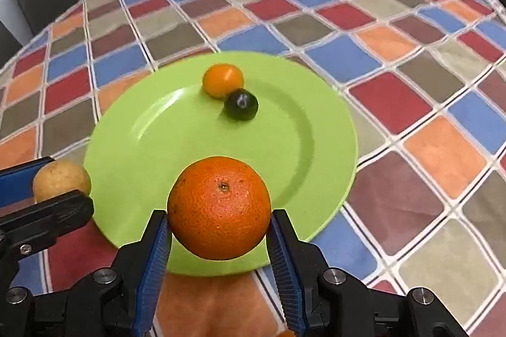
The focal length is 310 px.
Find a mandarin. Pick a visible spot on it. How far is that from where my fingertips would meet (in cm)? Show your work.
Where the fingertips would meet: at (221, 220), depth ≈ 12.9 cm
Mandarin: at (218, 202), depth ≈ 10.4 cm
Forward = object depth − fingertip depth = 10.4 − 12.9 = -2.5 cm
Right of the fingertips ≈ -0.1 cm
Down from the fingertips ≈ -1.3 cm
Distance = √(forward² + right² + down²) = √((-2.5)² + (-0.1)² + (-1.3)²) = 2.8 cm
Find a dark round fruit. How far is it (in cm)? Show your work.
Position in the image: (240, 103)
Edges: (224, 104), (258, 104)
Size in pixels = 258 − 224 = 34 px
Real size ≈ 2.8 cm
Distance from the camera = focal length × real size / size in pixels = 310 × 2.8 / 34 = 25.5 cm
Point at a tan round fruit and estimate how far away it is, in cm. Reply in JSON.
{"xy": [59, 177], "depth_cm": 13.3}
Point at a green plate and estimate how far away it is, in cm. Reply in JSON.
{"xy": [162, 125], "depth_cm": 27.3}
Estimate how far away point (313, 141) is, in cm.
22.9
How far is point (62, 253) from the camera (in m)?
0.207
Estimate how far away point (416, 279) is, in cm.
15.5
